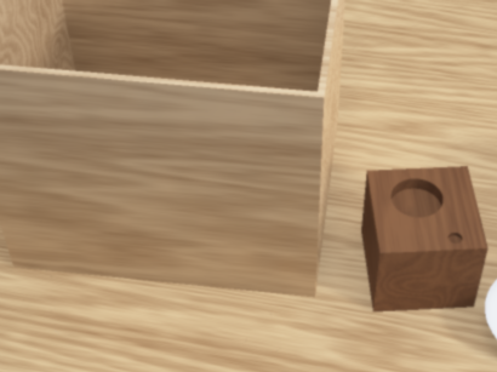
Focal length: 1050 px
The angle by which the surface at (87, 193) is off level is 90 deg.
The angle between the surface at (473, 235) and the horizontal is 0 deg.
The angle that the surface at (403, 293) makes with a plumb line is 0 deg.
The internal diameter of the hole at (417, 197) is 0.04 metres.
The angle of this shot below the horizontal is 47 deg.
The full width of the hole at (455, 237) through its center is 0.01 metres.
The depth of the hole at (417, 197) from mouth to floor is 0.01 metres.
